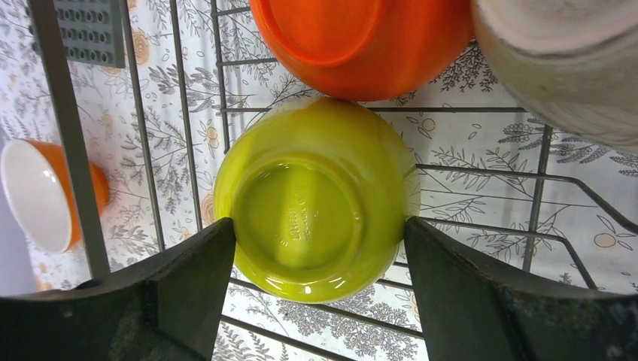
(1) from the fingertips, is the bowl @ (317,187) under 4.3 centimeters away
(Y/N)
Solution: Y
